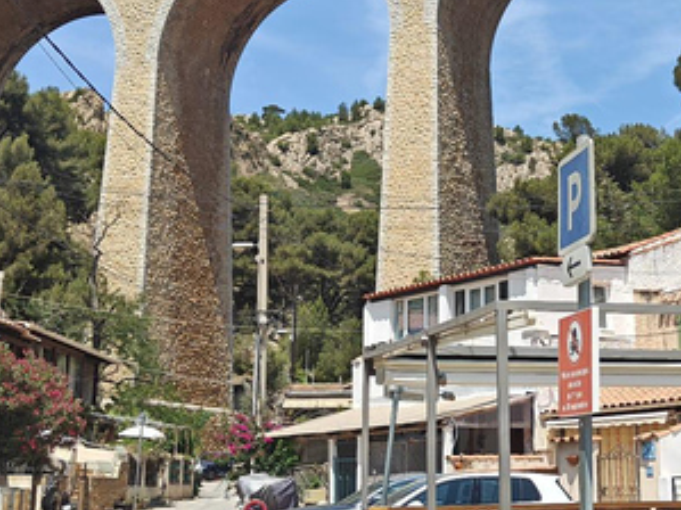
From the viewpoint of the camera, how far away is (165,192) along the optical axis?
158 feet

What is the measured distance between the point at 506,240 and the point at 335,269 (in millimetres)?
16224

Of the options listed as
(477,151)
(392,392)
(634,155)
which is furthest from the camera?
(634,155)

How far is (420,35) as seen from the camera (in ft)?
143

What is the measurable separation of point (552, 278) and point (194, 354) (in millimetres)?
21783

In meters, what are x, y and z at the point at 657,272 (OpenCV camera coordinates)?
(7.19, 0.43, 28.86)

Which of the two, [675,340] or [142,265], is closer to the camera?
[675,340]

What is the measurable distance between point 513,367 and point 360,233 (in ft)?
195

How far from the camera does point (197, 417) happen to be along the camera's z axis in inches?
1850

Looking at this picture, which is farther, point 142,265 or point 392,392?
point 142,265

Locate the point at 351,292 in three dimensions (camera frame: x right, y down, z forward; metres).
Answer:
(0.65, 1.91, 67.43)

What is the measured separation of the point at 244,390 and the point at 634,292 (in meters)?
38.3

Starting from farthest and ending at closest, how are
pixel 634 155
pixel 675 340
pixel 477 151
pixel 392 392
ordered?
pixel 634 155
pixel 477 151
pixel 675 340
pixel 392 392

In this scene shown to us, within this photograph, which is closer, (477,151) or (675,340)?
(675,340)

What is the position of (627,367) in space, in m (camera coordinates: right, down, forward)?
(2.26, 0.90, 10.09)

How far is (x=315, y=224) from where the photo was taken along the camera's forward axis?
71797mm

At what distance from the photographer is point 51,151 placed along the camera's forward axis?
7214cm

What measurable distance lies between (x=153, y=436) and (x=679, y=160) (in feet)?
59.7

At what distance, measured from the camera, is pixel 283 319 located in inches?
2644

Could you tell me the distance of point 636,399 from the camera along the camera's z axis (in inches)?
971

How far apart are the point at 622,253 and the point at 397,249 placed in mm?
14497

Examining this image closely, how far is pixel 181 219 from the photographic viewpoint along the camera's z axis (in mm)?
49121

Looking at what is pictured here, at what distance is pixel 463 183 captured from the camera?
43.9 m
